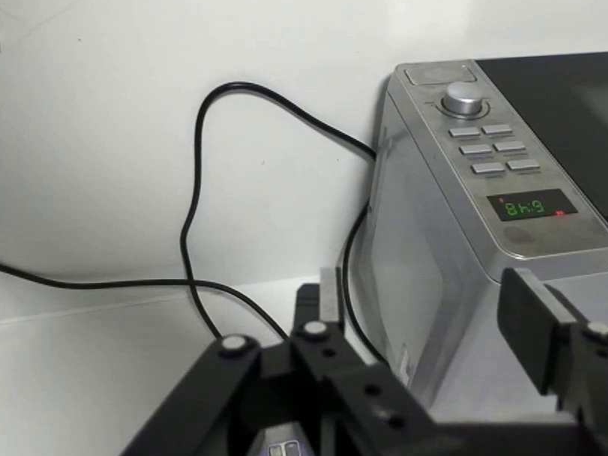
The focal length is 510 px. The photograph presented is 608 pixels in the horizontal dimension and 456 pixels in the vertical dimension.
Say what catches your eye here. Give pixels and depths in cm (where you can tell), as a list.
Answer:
- flat white countertop (74,154): 48.6 cm
- looping thin black cable (198,169)
- boxy silver microwave (426,266): 41.3 cm

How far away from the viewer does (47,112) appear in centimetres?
45.2

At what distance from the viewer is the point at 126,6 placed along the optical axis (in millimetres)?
401

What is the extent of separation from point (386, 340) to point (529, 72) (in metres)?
0.30

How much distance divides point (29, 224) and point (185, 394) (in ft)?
1.67

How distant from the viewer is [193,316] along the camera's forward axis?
64.4 centimetres

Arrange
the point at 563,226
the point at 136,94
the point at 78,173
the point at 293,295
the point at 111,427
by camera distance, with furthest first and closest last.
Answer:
the point at 293,295 > the point at 111,427 > the point at 78,173 > the point at 136,94 > the point at 563,226

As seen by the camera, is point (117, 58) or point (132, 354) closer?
point (117, 58)

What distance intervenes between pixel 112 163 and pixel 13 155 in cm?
8.3

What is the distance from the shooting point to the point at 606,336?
11.7cm

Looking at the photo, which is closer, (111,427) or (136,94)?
(136,94)

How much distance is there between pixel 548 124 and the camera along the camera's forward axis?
1.304 feet

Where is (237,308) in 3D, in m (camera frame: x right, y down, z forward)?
(-0.084, 0.102, 0.649)

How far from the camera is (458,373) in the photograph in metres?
0.39

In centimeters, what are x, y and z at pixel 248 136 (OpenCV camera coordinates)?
(-5.4, -9.0, 50.6)

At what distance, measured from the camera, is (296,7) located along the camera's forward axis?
1.385ft

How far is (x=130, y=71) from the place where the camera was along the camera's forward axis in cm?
43.9

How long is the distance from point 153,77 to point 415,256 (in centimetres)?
27.2
